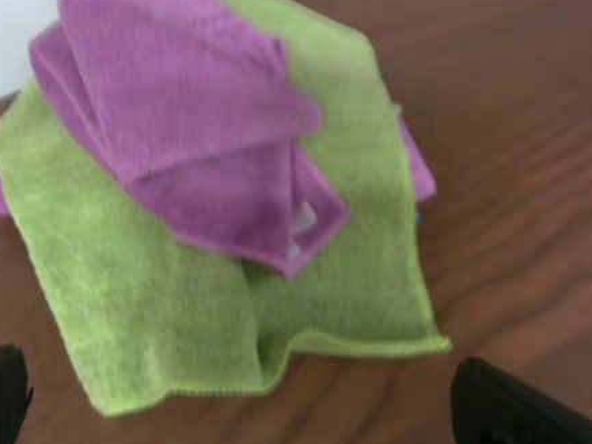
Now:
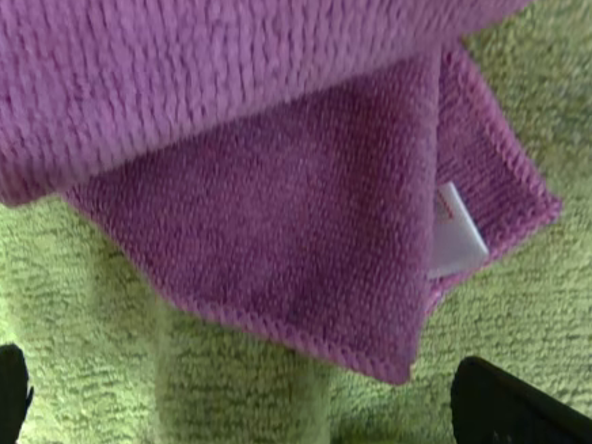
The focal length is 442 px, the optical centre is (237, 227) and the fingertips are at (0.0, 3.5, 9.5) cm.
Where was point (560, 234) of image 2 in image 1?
[361, 232]
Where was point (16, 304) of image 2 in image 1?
[91, 269]
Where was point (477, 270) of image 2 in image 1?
[325, 246]
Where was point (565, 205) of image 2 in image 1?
[358, 217]
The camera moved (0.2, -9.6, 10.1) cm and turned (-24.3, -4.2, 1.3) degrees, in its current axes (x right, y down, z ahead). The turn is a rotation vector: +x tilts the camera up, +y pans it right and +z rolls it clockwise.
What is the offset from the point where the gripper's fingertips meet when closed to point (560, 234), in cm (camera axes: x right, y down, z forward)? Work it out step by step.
Same point in image 1: (361, 232)
Lens distortion: small
With the camera's turn undone = (361, 232) rotated by (24.3, 4.2, -1.3) degrees = (409, 27)
Disparity in y = 27 - 234 = -207 px
Pixels from centre = 27 - 227 = -200 px
Depth = (focal length * move down - pixels from centre * move ahead) / disparity = (442 * (-9.6) - (-200) * 10.1) / (-207) = (-4243.2 - (-2020)) / (-207) = -2223.2 / (-207) = 10.7 cm
Right of the camera = (x - centre x) * depth / focal length = (560 - 237) * 10.7 / 442 = 7.8 cm
Down from the camera = (y - centre y) * depth / focal length = (234 - 227) * 10.7 / 442 = 0.2 cm
Offset = (right, down, depth) - fingertips = (7.8, 0.2, 10.7) - (0.0, 3.5, 9.5) = (7.8, -3.3, 1.2) cm
If I closed now, would that point be between the fingertips? no
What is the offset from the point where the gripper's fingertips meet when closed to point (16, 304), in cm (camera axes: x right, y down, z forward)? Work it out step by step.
Same point in image 1: (91, 269)
Lens distortion: small
With the camera's turn undone = (91, 269) rotated by (24.3, 4.2, -1.3) degrees = (119, 80)
Disparity in y = 80 - 304 = -224 px
Pixels from centre = 80 - 227 = -147 px
Depth = (focal length * move down - pixels from centre * move ahead) / disparity = (442 * (-9.6) - (-147) * 10.1) / (-224) = (-4243.2 - (-1484.7)) / (-224) = -2758.5 / (-224) = 12.3 cm
Right of the camera = (x - centre x) * depth / focal length = (16 - 237) * 12.3 / 442 = -6.2 cm
Down from the camera = (y - centre y) * depth / focal length = (304 - 227) * 12.3 / 442 = 2.1 cm
Offset = (right, down, depth) - fingertips = (-6.2, 2.1, 12.3) - (0.0, 3.5, 9.5) = (-6.2, -1.4, 2.8) cm
If I closed now, would that point be between the fingertips? no
